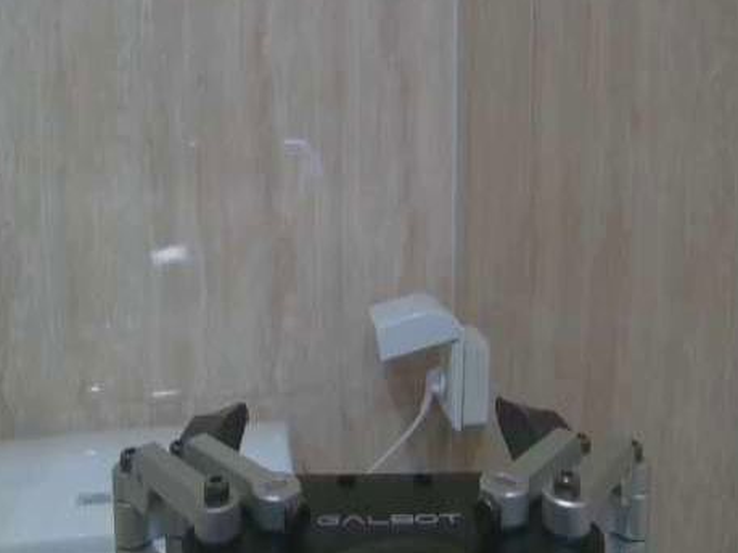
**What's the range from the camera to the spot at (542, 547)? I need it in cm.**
The depth is 13.8 cm.

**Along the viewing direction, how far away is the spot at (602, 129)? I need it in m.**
It's roughly 0.463 m from the lens.

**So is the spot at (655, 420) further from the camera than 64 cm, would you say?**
no

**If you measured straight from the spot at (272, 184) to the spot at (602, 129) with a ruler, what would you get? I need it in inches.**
Estimated: 19.2 in.

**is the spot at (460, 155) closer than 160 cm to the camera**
yes

